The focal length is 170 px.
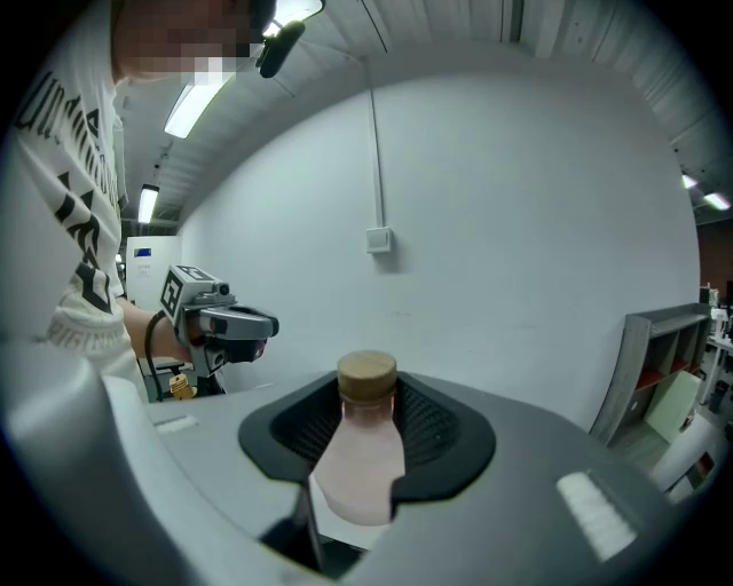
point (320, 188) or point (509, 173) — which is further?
point (320, 188)

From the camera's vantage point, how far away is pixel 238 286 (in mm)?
1069

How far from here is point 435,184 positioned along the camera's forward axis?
1.836ft

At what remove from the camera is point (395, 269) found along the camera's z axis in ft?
2.095

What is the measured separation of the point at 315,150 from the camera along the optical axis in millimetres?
753

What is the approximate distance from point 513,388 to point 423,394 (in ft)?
2.420

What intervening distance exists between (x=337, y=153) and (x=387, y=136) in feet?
0.832

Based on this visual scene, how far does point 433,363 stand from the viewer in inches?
23.69

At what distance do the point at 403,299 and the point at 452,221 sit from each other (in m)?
0.333

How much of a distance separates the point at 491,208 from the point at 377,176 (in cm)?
45.5

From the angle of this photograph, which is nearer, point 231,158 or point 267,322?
point 267,322

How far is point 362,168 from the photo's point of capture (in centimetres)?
66.1

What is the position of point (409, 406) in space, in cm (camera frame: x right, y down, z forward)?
(2.3, 6.4, 8.2)

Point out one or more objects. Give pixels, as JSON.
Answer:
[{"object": "bottle", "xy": [360, 458]}]

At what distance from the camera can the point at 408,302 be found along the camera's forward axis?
0.629m

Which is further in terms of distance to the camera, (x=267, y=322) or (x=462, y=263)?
(x=462, y=263)

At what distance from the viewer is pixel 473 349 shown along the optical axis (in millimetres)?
546

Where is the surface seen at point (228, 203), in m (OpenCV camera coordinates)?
(-1.167, -0.726, 1.128)
